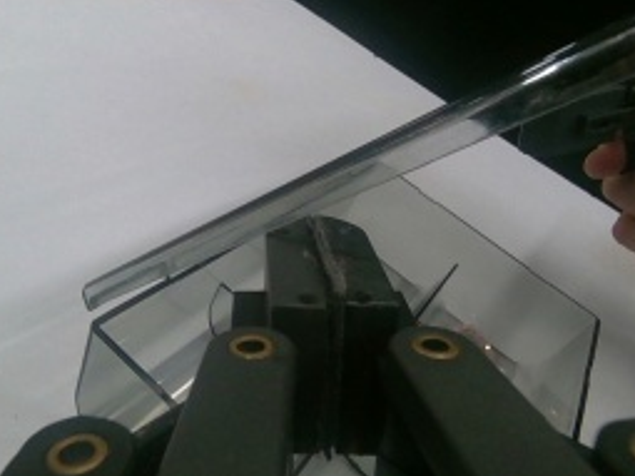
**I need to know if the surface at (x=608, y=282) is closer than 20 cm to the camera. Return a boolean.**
False

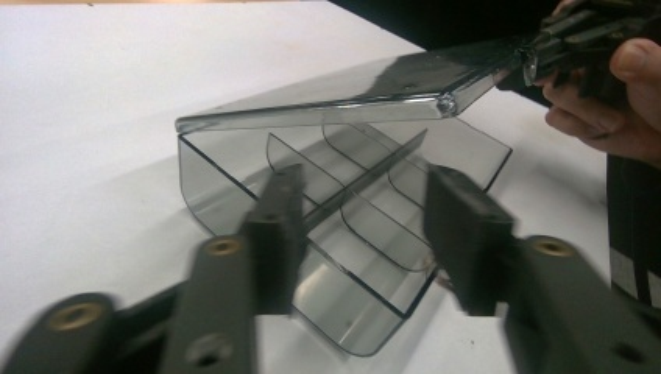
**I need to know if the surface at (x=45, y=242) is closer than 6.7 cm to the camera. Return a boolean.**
False

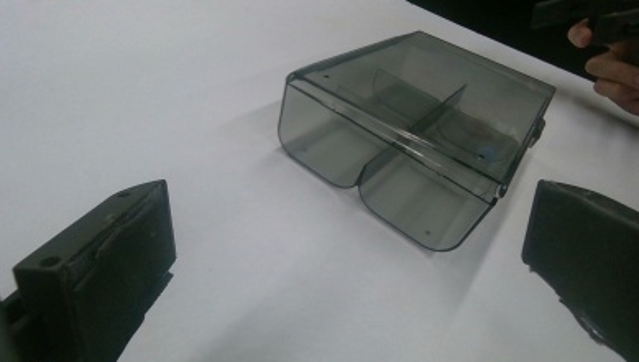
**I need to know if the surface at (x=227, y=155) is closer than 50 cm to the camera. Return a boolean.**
True

